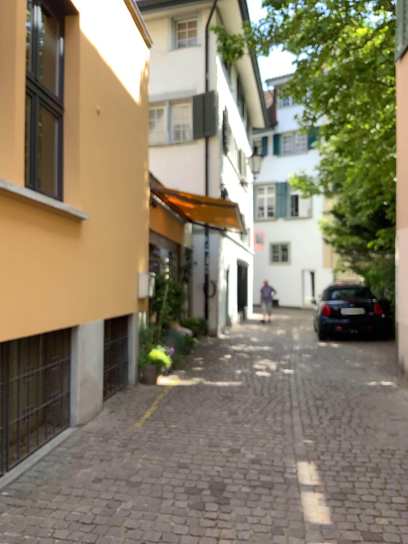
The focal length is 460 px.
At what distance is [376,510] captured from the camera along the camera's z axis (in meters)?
2.91

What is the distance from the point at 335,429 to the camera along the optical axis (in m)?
4.43

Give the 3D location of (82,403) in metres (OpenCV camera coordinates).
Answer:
(-1.21, 1.33, 4.55)

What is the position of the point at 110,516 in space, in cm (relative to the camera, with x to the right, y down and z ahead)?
(-57, 149, 277)

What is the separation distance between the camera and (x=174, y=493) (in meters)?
3.08

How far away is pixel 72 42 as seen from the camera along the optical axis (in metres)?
4.52

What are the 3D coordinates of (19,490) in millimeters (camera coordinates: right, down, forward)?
(-1251, 1485, 3082)

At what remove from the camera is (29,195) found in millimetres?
3436

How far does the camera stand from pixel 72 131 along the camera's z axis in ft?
14.9

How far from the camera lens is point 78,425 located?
14.5 ft

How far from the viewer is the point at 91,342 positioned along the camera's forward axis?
15.5 feet

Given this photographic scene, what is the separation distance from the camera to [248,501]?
3.00m

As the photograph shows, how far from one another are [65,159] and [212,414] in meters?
3.02

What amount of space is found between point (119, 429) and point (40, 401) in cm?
81

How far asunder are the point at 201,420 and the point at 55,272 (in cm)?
210

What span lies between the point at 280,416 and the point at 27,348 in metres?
2.69
